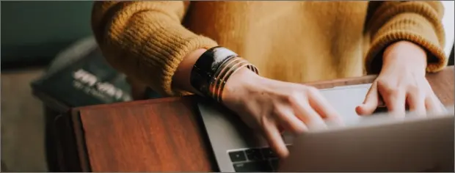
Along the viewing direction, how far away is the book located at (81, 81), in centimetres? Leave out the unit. 153.8
